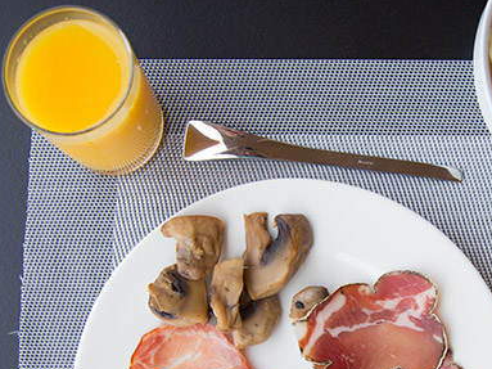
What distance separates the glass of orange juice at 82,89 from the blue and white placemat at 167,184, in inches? 3.1 in
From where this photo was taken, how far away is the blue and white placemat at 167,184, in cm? 49.8 cm
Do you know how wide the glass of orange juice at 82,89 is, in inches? 2.8 in
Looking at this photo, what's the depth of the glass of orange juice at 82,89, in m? 0.451 m
